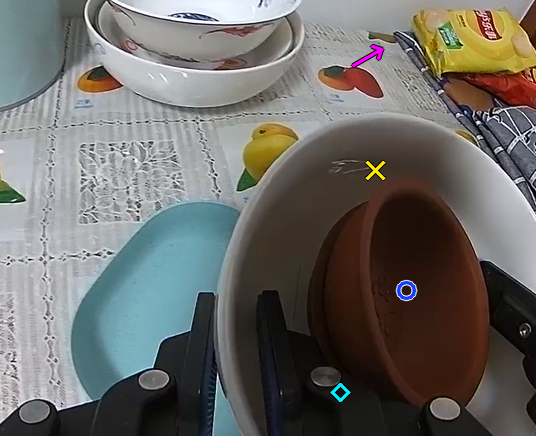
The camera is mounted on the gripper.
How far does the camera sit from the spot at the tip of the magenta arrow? 18.7 inches
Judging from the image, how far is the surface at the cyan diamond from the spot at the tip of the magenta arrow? 19.7 inches
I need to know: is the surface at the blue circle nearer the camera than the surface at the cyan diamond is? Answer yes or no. no
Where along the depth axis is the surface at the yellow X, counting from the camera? 4.9 inches
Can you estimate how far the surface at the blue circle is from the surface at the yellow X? 1.7 inches
